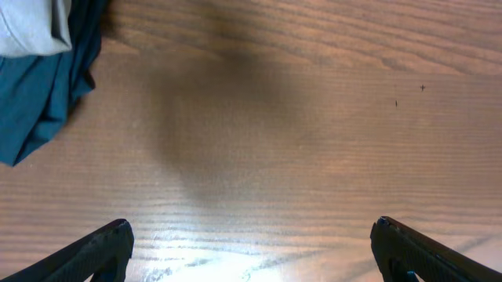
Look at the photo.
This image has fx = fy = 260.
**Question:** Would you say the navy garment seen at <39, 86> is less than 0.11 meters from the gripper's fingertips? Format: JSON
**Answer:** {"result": false}

